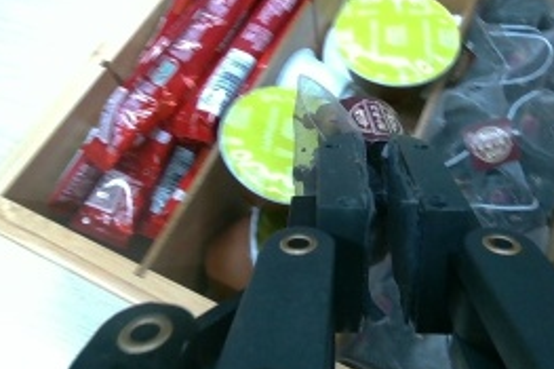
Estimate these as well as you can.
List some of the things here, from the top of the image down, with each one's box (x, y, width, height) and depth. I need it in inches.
- red snack packet: [48, 129, 55, 86], 7.8 in
- red snack packet: [72, 131, 101, 118], 7.9 in
- red snack packet: [139, 145, 67, 93], 8.5 in

